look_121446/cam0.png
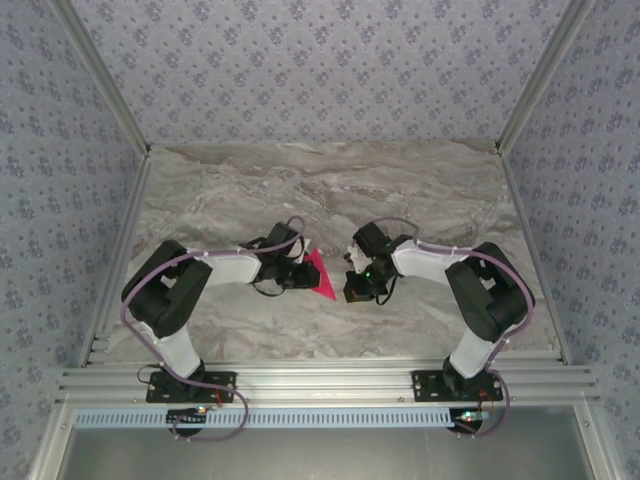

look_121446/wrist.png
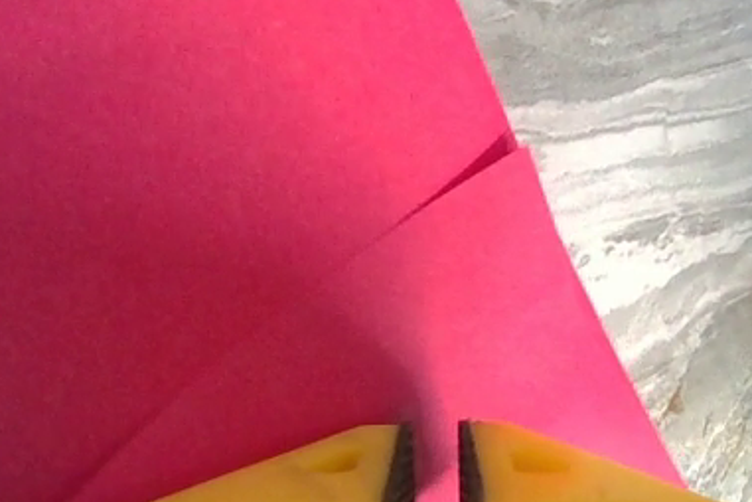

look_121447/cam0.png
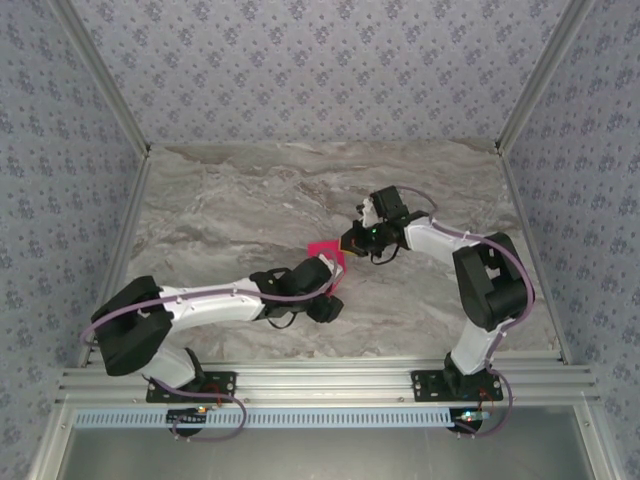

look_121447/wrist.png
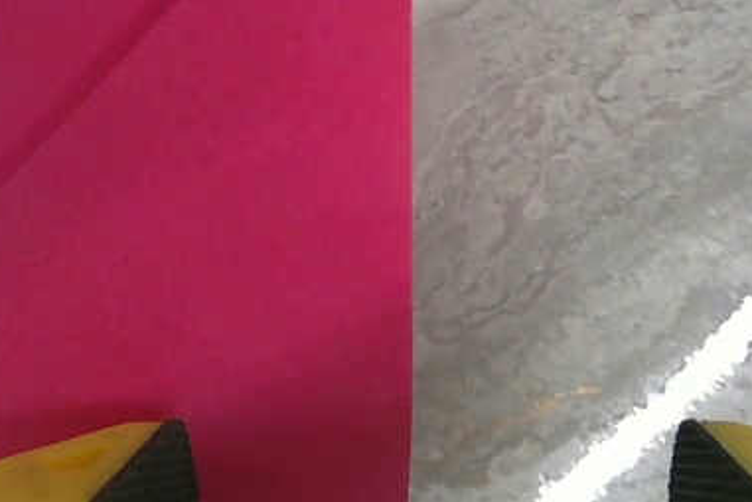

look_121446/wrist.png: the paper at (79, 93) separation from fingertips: 5.8 cm
